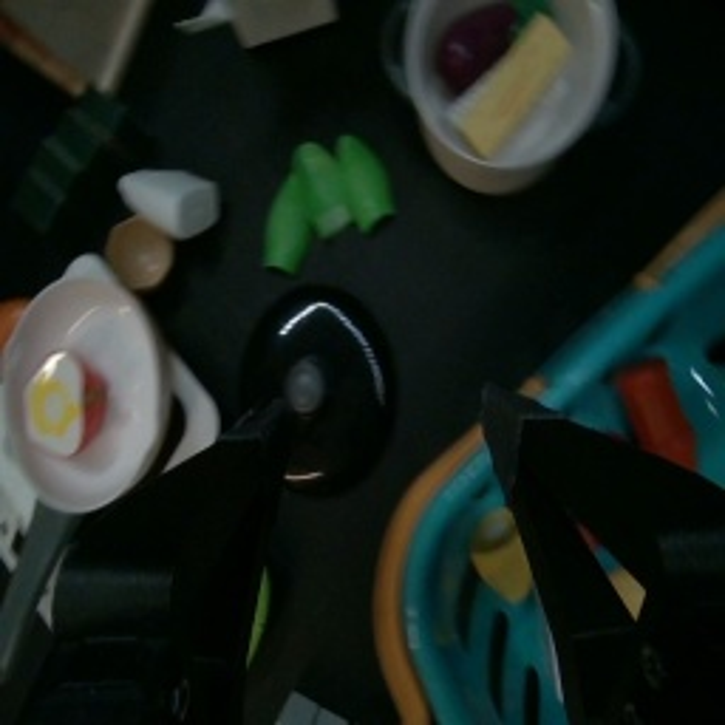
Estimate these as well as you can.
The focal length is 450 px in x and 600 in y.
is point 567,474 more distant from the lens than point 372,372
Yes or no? no
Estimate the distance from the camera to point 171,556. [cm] 7.3 cm
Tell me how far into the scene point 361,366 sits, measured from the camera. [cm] 31.7 cm
